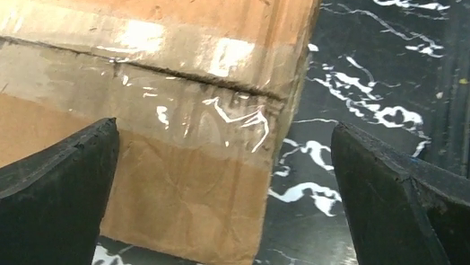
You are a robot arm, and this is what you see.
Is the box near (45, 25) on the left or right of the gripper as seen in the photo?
Left
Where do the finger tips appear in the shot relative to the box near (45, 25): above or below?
Below
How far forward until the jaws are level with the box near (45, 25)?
4.3 centimetres
